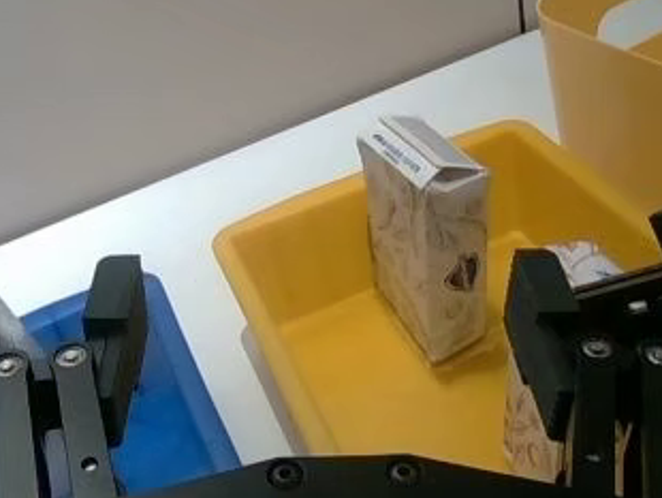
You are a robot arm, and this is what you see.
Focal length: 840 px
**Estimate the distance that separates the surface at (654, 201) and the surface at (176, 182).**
Roughly 0.325 meters.

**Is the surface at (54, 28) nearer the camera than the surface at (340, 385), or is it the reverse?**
Looks like the surface at (340, 385).

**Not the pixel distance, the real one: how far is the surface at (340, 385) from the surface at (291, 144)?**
I'd say 0.256 meters.

